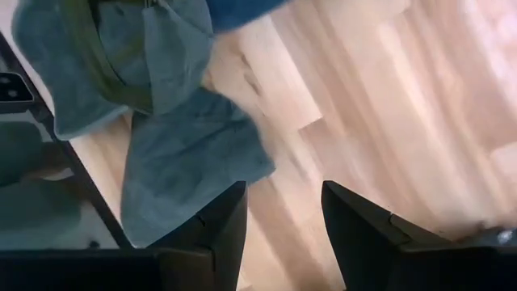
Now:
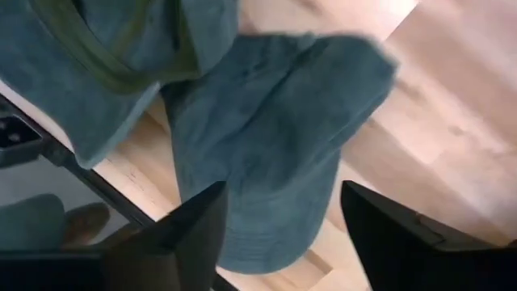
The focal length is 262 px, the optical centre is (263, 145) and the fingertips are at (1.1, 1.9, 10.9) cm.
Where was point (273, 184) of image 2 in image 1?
[179, 200]
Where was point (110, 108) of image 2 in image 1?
[91, 102]
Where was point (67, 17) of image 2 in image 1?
[85, 25]
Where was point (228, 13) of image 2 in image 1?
[188, 80]
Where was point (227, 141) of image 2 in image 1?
[165, 158]
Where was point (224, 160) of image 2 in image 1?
[156, 171]
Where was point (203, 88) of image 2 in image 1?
[161, 117]
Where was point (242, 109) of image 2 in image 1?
[184, 140]
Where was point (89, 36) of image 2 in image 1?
[96, 43]
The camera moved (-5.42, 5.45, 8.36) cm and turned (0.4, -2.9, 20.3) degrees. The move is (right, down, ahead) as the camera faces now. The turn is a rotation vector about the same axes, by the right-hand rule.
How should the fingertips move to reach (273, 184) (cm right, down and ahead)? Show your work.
Match in image 1: (179, 200)
Lens distortion: small
Without the rotation = (179, 200) rotated by (-0.4, 2.9, -20.3) degrees = (217, 224)
Parallax in x = 217 - 273 = -56 px
Pixels from centre = 217 - 263 = -46 px
Depth = (focal length * move right - pixels from centre * move ahead) / parallax = (262 * (-5.42) - (-46) * 8.36) / (-56) = (-1420.04 - (-384.56)) / (-56) = -1035.48 / (-56) = 18.5 cm
Right of the camera = (x - centre x) * depth / focal length = (273 - 263) * 18.5 / 262 = 0.7 cm
Down from the camera = (y - centre y) * depth / focal length = (184 - 145) * 18.5 / 262 = 2.8 cm
From the fingertips = (right, down, depth) - fingertips = (0.7, 2.8, 18.5) - (1.1, 1.9, 10.9) = (-0.4, 0.9, 7.6) cm
Between the fingers? no
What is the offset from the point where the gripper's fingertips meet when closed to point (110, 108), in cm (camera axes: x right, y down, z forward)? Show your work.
Match in image 1: (91, 102)
Lens distortion: small
Without the rotation = (91, 102) rotated by (-0.4, 2.9, -20.3) degrees = (105, 163)
Parallax in y = 163 - 108 = 55 px
Pixels from centre = 163 - 145 = 18 px
Depth = (focal length * move down - pixels from centre * move ahead) / parallax = (262 * 5.45 - 18 * 8.36) / 55 = (1427.9 - 150.48) / 55 = 1277.42 / 55 = 23.2 cm
Right of the camera = (x - centre x) * depth / focal length = (110 - 263) * 23.2 / 262 = -13.5 cm
Down from the camera = (y - centre y) * depth / focal length = (108 - 145) * 23.2 / 262 = -3.3 cm
From the fingertips = (right, down, depth) - fingertips = (-13.5, -3.3, 23.2) - (1.1, 1.9, 10.9) = (-14.6, -5.2, 12.3) cm
Between the fingers? no
